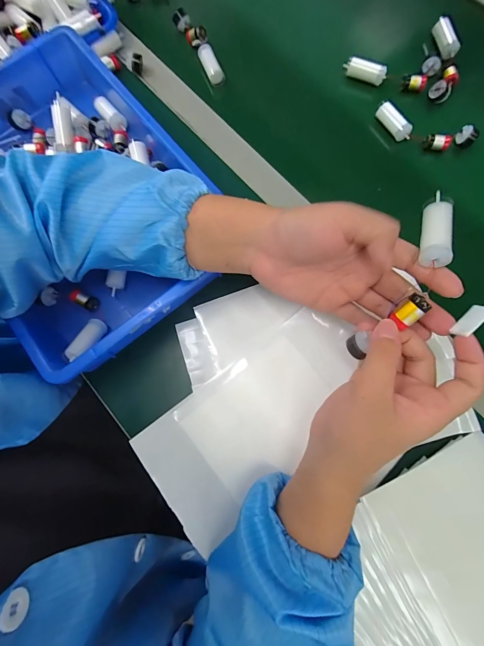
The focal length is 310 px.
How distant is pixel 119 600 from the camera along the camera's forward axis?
0.284 m

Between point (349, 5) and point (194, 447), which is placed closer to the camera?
point (194, 447)

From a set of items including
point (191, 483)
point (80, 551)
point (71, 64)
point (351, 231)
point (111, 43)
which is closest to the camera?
point (351, 231)

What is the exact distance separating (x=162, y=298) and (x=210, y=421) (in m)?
0.137

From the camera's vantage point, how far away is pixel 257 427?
12.39 inches

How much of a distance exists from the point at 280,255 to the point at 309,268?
3.1 centimetres

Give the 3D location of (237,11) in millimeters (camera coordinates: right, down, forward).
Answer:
(-10, -612, 608)

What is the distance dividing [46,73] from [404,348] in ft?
1.709

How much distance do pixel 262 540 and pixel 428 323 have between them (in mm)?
221

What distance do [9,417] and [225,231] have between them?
0.738 feet

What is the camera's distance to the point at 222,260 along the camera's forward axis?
0.265 metres

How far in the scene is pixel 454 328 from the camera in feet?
0.791

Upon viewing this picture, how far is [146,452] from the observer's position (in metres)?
0.319

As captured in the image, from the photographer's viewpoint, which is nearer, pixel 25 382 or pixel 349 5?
pixel 25 382

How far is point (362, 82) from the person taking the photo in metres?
0.442

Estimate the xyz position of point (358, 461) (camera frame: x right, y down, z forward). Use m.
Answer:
(0.089, 0.106, 0.235)

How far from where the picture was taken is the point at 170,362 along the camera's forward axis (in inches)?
13.66

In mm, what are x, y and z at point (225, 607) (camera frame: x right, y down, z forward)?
(-13, 229, 248)

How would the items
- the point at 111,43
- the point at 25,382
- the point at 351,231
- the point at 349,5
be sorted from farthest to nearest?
the point at 349,5 → the point at 111,43 → the point at 25,382 → the point at 351,231

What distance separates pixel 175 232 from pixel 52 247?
11.8 centimetres

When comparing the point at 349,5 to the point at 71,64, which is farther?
the point at 349,5

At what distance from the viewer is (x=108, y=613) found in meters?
0.263

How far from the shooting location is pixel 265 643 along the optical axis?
8.81 inches
